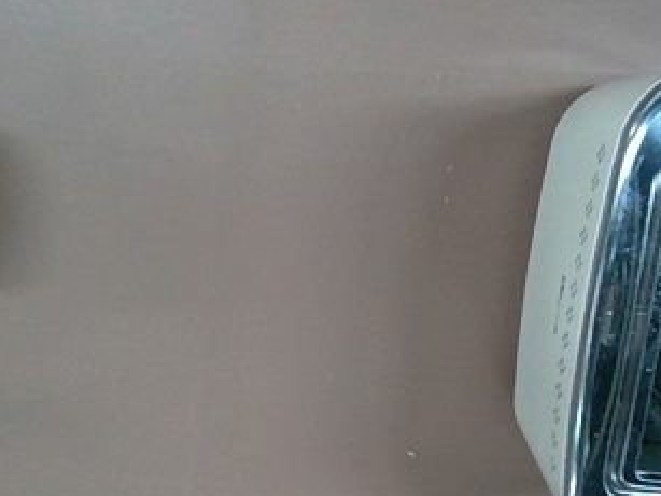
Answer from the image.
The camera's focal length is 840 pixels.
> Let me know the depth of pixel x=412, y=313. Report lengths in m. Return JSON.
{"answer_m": 0.559}
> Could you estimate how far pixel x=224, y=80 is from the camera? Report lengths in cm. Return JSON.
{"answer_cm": 54.8}
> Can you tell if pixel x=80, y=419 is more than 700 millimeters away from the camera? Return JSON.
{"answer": false}
